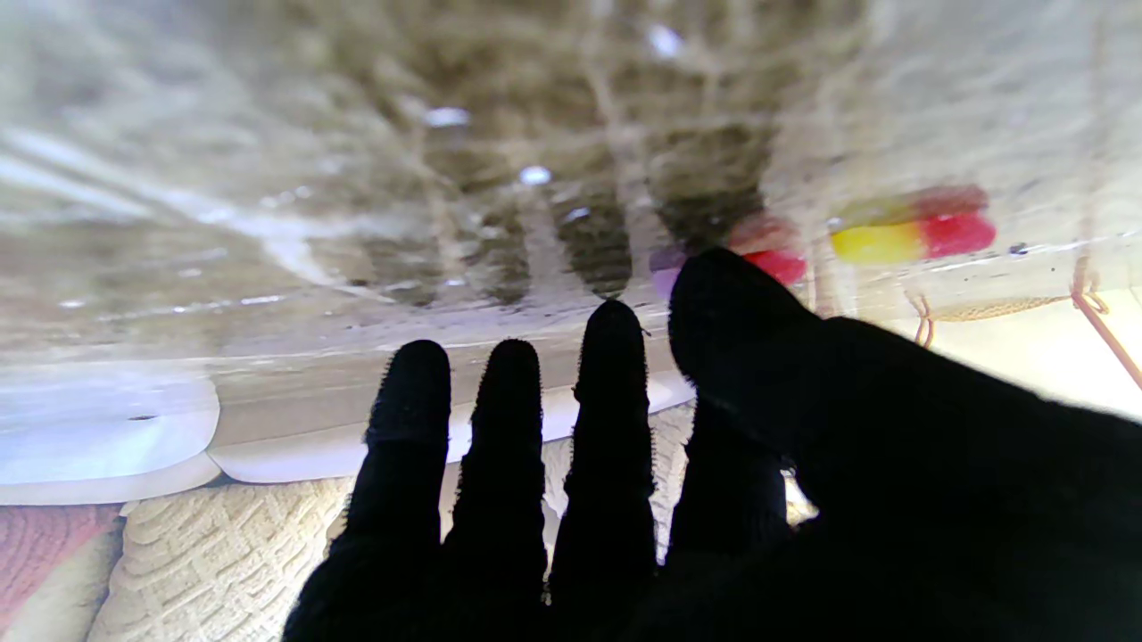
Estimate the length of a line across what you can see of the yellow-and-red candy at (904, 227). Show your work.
True size ≈ 3.0 cm
Edges: (831, 239), (985, 215)
Apparent size = √((985 - 831)² + (239 - 215)²) = 156 px
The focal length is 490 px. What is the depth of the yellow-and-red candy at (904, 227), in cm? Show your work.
Distance = focal length · true size / apparent size = 490 · 3.0 / 156 = 9.4 cm
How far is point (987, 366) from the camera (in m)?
0.430
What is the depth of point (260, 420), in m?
0.492
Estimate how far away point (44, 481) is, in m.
0.443
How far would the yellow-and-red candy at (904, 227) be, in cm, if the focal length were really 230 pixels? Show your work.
Distance = focal length · true size / apparent size = 230 · 3.0 / 156 = 4.4 cm
